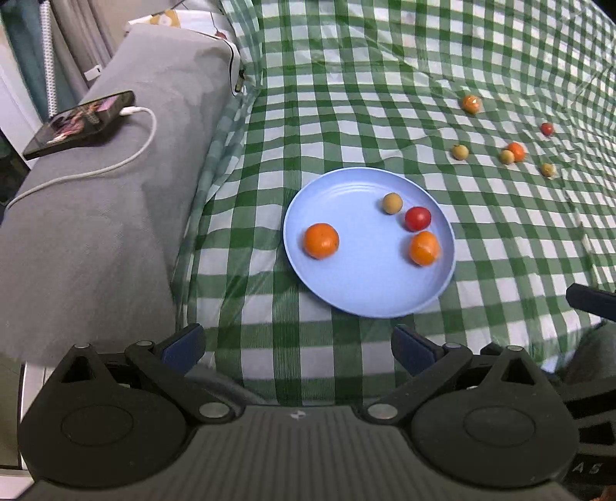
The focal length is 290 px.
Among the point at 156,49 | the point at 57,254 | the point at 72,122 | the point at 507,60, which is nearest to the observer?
the point at 57,254

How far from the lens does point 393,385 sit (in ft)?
0.84

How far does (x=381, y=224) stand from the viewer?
1.098 feet

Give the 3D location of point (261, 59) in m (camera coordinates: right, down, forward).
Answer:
(-0.082, -0.408, 0.487)

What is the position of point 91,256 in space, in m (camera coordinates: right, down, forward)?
(-0.165, -0.001, 0.182)

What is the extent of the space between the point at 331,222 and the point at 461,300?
17.8cm

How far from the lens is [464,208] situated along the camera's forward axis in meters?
0.35

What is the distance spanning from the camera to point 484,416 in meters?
0.05

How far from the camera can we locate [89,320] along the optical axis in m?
0.17

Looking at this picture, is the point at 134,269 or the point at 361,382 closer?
the point at 134,269

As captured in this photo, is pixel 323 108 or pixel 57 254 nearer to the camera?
pixel 57 254

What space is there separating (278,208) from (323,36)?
1.371 feet

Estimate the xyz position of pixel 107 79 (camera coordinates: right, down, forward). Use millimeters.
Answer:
(-268, -247, 271)

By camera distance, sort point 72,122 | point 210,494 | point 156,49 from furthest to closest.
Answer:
point 156,49 > point 72,122 > point 210,494

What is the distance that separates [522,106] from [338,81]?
1.495ft

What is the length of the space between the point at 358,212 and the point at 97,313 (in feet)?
0.98

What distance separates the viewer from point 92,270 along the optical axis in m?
0.18

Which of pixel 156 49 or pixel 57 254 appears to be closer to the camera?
pixel 57 254

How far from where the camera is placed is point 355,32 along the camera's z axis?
1.474 feet

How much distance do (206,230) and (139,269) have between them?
0.12m

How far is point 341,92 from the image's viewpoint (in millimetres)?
487

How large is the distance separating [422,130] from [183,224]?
0.41 metres

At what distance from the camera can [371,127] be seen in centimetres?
43.1
